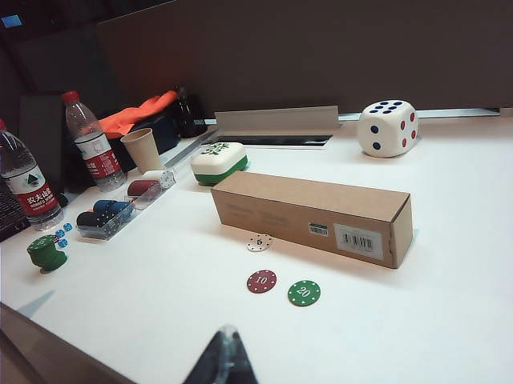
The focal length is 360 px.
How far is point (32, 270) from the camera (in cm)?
62.5
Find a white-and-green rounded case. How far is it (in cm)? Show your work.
Location: (218, 162)
Edges: (194, 174), (243, 147)
Apparent span = √((243 - 194)² + (174 - 147)²) = 56 px
True span ≈ 11.5 cm
Depth = focal length × true span / apparent span = 360 × 11.5 / 56 = 73.9 cm
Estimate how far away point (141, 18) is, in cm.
100.6
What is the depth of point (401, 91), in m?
0.76
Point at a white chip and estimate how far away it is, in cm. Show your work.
Location: (258, 242)
Edges: (247, 243), (271, 243)
Apparent span = 271 - 247 = 24 px
True span ≈ 3.7 cm
Depth = focal length × true span / apparent span = 360 × 3.7 / 24 = 55.5 cm
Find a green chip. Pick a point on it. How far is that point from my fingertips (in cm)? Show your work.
Where the fingertips would meet: at (227, 332), depth ≈ 9.6 cm
Green chip: at (304, 292), depth ≈ 42.8 cm
Ahead = object depth - fingertip depth = 42.8 - 9.6 = 33.2 cm
Right of the fingertips ≈ 5.9 cm
Down from the fingertips ≈ 8.2 cm
Total distance = √(ahead² + right² + down²) = √(33.2² + 5.9² + 8.2²) = 34.7 cm
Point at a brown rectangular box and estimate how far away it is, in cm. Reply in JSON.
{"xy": [314, 214], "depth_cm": 46.2}
